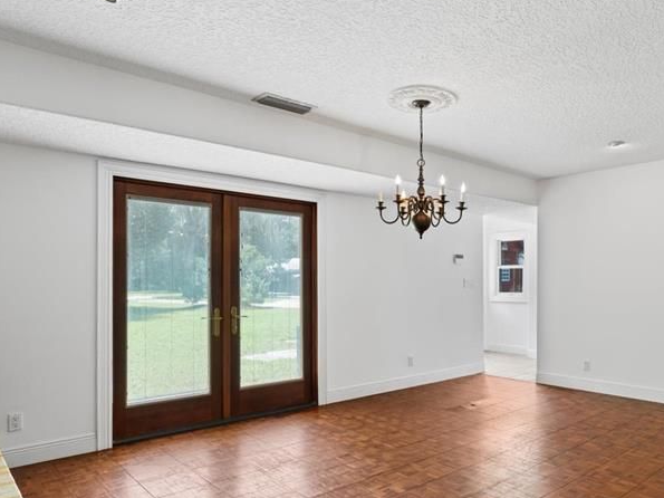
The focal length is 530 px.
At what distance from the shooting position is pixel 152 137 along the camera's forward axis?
12.5 ft

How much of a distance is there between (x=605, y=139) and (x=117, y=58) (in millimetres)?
3755

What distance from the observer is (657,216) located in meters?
5.07

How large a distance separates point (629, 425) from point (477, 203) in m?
3.03

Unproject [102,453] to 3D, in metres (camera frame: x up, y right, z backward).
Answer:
(-1.54, -1.67, -4.26)

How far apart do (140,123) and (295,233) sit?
2.25m

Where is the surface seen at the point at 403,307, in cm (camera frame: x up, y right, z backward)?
(-70, 87, -622)

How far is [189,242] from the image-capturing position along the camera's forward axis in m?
4.92

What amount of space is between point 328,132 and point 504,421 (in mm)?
2960

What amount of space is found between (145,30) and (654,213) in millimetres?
4841

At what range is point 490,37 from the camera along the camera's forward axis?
2.70 metres

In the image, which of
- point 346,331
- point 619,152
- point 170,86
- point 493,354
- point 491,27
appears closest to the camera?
point 491,27

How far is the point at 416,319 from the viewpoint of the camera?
249 inches

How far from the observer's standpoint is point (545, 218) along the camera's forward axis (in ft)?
20.3

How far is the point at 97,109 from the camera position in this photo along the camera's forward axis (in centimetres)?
345

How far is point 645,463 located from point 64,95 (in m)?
4.31

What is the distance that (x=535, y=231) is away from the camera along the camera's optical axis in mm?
8253

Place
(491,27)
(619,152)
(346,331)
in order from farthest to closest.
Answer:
(346,331) → (619,152) → (491,27)

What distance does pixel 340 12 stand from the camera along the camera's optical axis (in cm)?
259

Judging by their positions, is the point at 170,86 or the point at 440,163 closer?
the point at 170,86

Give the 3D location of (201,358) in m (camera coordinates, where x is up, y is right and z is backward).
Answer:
(-0.98, -1.12, -4.94)

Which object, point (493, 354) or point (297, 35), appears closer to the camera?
point (297, 35)

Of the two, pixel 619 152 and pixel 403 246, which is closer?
pixel 619 152
